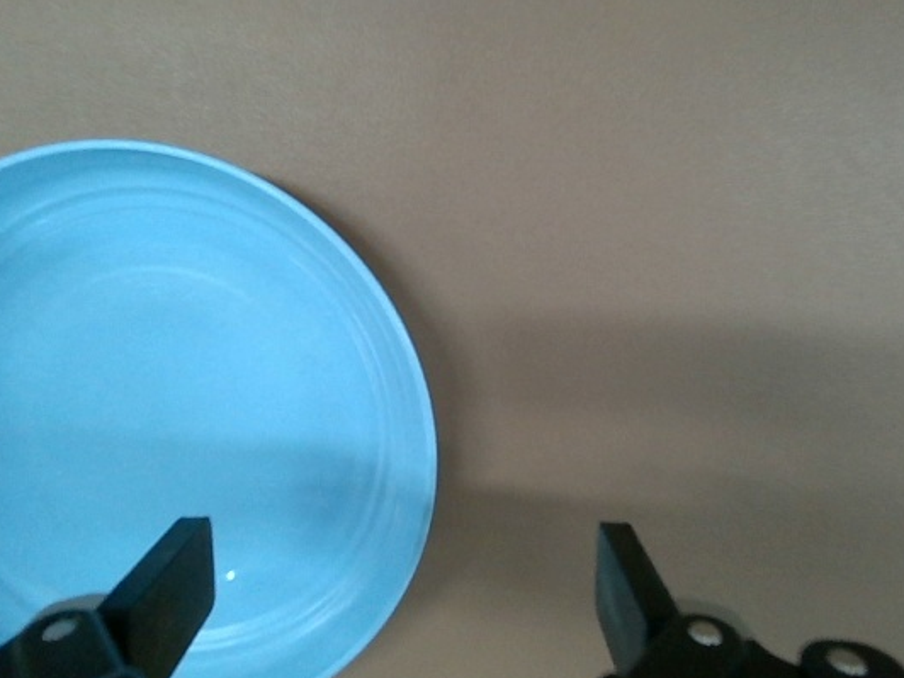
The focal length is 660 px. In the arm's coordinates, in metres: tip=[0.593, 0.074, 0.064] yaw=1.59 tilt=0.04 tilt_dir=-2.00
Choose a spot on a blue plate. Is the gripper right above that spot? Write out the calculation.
Blue plate: at (128, 398)
Spot straight below the gripper: (426, 464)
Gap right in the image ≈ -0.106 m
Gap up in the image ≈ 0.020 m
Image right, in the arm's axes = (cos(yaw), sin(yaw)) = (cos(1.59), sin(1.59)) = (-0.019, 1.000)
Image up, in the arm's axes = (-sin(yaw), cos(yaw)) = (-1.000, -0.019)
Move = gap right · image right + gap up · image up = -0.106 · (-0.019, 1.000) + 0.020 · (-1.000, -0.019) = (-0.018, -0.106) m
Goal = tip + move = (0.593, 0.074) + (-0.018, -0.106) = (0.575, -0.032) m
Length of the move = √((-0.018)² + (-0.106)²) = 0.108 m
Lined up (within 0.02 m)? 0.108 ≥ 0.02, so no
